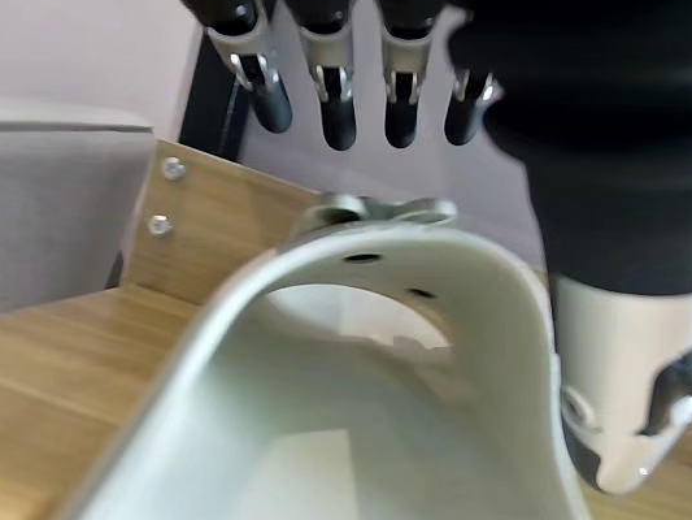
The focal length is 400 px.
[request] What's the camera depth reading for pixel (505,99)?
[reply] 0.061 m
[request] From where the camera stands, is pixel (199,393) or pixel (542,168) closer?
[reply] pixel (542,168)
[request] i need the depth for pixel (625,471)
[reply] 0.080 m
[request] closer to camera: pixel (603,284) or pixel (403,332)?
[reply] pixel (603,284)
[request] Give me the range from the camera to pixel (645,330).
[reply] 0.063 m
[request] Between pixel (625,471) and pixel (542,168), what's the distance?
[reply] 0.070 m
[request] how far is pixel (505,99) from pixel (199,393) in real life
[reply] 0.127 m
